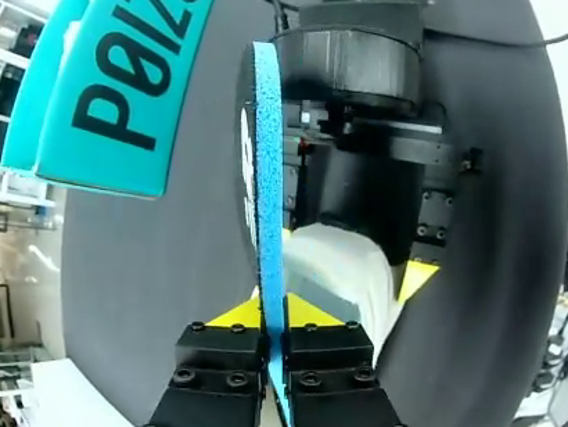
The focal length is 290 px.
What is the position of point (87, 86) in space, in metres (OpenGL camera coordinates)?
(-0.181, 0.112, -0.205)

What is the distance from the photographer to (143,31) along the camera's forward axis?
0.240 m

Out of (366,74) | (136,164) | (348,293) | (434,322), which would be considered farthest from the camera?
(136,164)

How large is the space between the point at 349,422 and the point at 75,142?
277 mm

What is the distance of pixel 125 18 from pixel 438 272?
366 mm

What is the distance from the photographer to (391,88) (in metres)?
0.096

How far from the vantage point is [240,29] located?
289 mm

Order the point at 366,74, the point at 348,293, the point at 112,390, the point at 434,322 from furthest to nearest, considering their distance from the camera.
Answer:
the point at 112,390 → the point at 434,322 → the point at 348,293 → the point at 366,74

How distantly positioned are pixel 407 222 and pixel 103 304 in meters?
0.422

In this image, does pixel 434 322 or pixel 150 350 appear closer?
pixel 434 322

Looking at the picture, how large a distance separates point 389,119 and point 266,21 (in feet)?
0.715

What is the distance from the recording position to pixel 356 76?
3.69 inches

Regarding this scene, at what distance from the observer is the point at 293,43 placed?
99 millimetres

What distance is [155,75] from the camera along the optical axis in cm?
27.1

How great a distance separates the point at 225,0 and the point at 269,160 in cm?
35.9

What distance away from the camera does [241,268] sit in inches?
10.42

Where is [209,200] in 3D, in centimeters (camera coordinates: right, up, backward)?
(-7.4, 1.2, -28.6)

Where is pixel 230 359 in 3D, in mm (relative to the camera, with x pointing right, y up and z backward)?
(-15, -43, -78)

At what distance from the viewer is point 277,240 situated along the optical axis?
0.083 m

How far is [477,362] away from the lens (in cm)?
17.0

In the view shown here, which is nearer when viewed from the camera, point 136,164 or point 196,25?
point 136,164

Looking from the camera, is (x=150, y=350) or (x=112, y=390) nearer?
(x=150, y=350)

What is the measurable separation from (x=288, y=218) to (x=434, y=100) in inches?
5.84
